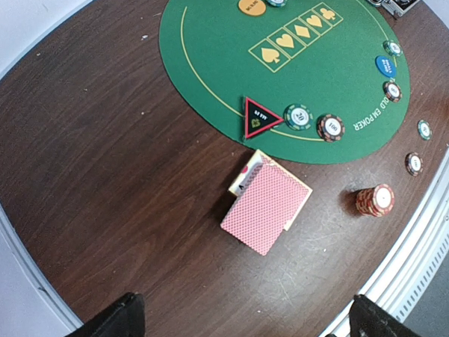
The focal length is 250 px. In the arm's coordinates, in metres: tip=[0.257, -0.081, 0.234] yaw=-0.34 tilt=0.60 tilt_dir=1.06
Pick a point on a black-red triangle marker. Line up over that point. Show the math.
Black-red triangle marker: at (260, 118)
Going straight down, the gripper lands at: (224, 251)
Error right in the picture ≈ 0.045 m
Error up in the picture ≈ 0.177 m
Picture right, in the arm's axes = (cos(yaw), sin(yaw)) = (cos(-0.34), sin(-0.34)) = (0.943, -0.333)
Picture up, in the arm's axes = (-sin(yaw), cos(yaw)) = (0.333, 0.943)
Move = error right × picture right + error up × picture up = 0.045 × (0.943, -0.333) + 0.177 × (0.333, 0.943) = (0.101, 0.152) m
New position = tip + move = (0.257, -0.081) + (0.101, 0.152) = (0.358, 0.071) m
Length of the move = √(0.101² + 0.152²) = 0.182 m
Lined up to begin with (within 0.02 m)? 0.182 ≥ 0.02, so no
